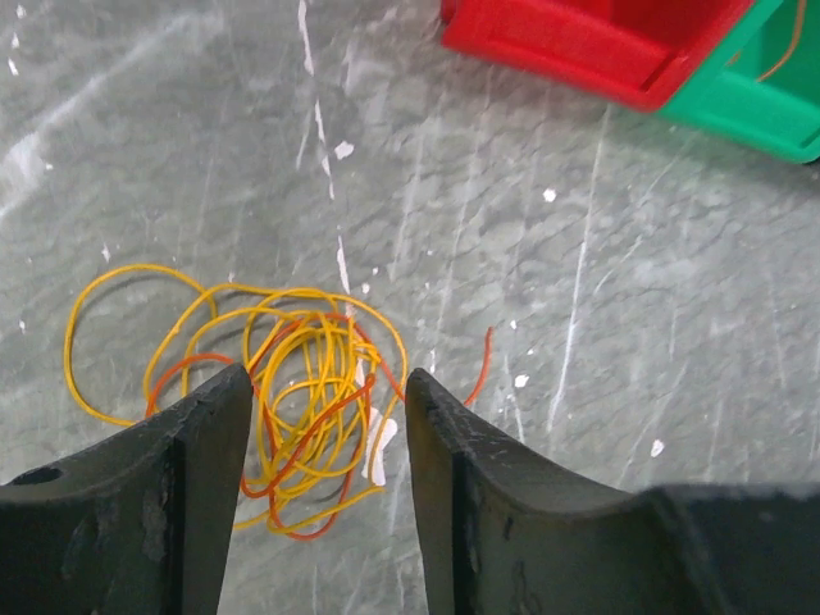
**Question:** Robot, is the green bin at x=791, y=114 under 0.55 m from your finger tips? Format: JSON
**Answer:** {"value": true}

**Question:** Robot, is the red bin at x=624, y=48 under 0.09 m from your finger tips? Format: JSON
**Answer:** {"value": false}

